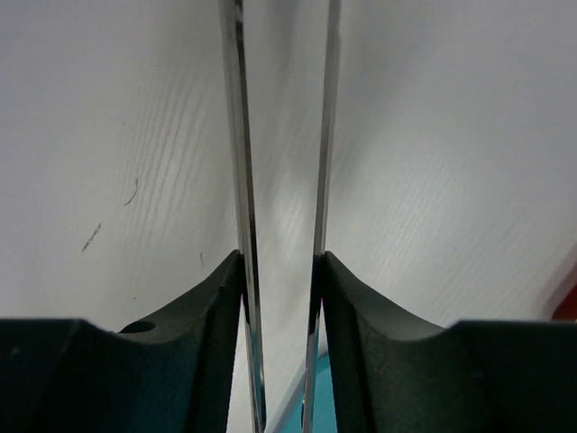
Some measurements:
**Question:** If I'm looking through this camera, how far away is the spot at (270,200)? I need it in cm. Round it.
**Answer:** Estimated at 19 cm.

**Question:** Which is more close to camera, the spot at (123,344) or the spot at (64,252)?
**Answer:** It's the spot at (123,344).

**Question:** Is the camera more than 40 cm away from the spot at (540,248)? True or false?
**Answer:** False

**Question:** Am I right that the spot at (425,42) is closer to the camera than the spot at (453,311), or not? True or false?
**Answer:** True

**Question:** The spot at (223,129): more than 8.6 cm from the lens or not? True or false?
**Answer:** True

